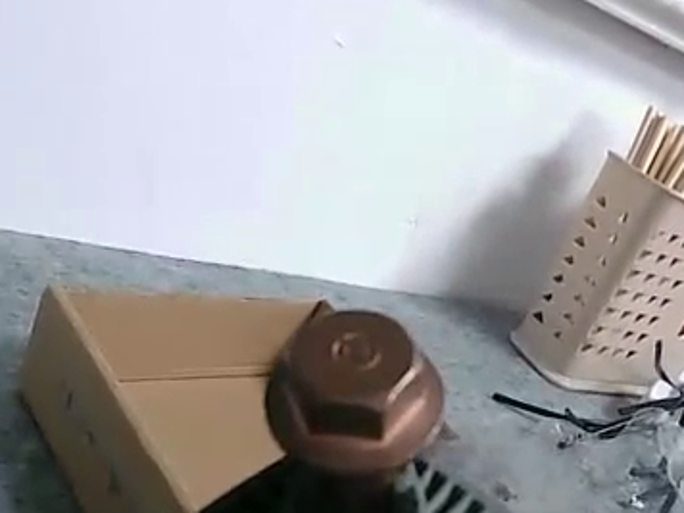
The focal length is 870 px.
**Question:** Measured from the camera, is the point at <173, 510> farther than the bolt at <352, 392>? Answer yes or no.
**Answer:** yes

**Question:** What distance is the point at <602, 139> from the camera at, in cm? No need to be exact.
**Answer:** It's about 65 centimeters away.

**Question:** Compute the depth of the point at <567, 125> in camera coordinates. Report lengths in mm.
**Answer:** About 631 millimeters.

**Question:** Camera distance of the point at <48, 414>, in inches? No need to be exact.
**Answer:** 13 inches.

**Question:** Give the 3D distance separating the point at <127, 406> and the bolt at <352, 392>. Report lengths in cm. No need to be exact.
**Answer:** About 21 centimeters, straight-line.

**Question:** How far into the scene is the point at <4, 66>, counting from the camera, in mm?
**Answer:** It's about 441 millimeters away.

